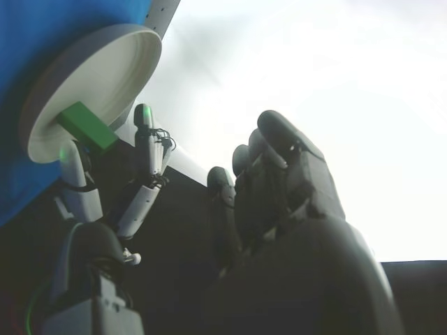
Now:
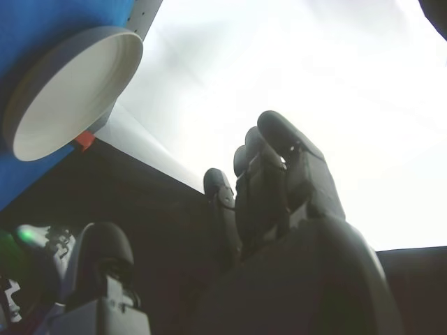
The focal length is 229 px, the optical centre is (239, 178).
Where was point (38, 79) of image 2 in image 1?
[52, 82]
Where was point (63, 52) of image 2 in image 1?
[77, 53]
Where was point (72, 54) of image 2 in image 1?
[87, 55]
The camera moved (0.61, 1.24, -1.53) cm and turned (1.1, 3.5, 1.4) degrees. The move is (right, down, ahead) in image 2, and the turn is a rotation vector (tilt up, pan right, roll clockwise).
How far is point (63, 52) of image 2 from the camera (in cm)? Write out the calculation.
Same point in image 1: (77, 53)
Lens distortion: small
Without the rotation = (77, 53) rotated by (-1.1, -3.5, -1.4) degrees = (54, 57)
Disparity in x = 54 - 63 = -9 px, too small to triangulate
Depth by eye ≈ 18.9 cm
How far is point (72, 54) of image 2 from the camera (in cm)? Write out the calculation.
Same point in image 1: (87, 55)
Lens distortion: small
Without the rotation = (87, 55) rotated by (-1.1, -3.5, -1.4) degrees = (65, 59)
Disparity in x = 65 - 72 = -7 px, too small to triangulate
Depth by eye ≈ 18.9 cm
